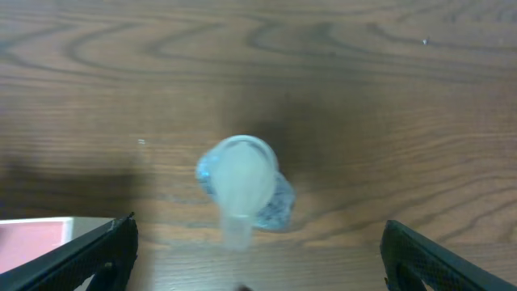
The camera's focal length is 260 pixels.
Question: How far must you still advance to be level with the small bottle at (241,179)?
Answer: About 4.8 cm, forward only.

